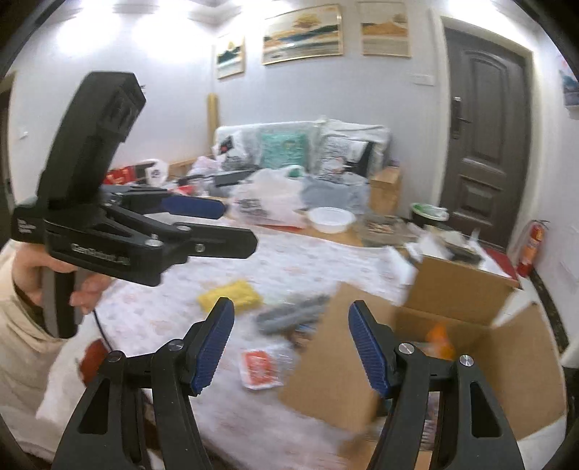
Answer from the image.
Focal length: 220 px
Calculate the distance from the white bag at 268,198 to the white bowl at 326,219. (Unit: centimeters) 18.2
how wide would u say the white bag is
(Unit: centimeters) 21.9
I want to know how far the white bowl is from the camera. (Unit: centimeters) 65.1
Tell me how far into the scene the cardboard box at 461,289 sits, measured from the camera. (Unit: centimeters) 17.6
